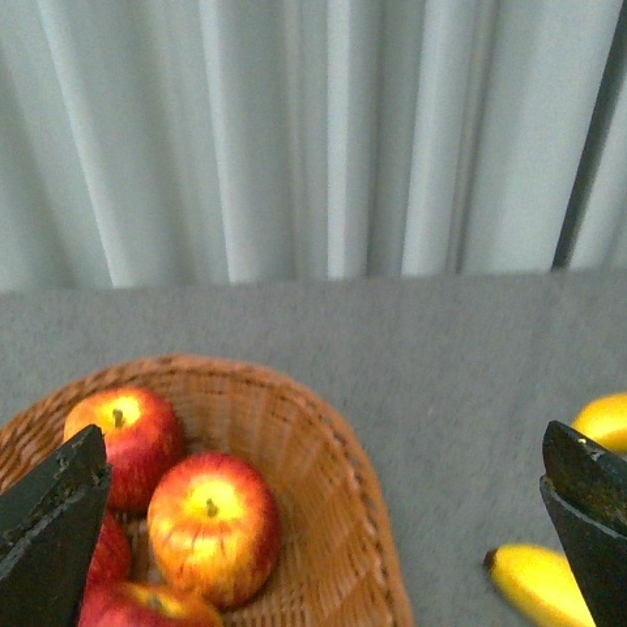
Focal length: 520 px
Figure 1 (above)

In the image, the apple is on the left.
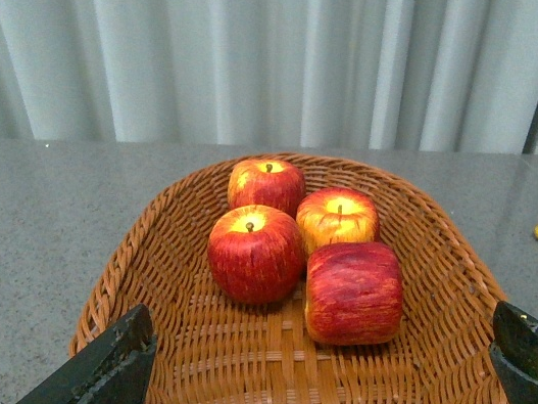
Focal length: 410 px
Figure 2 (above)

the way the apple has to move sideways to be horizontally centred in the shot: left.
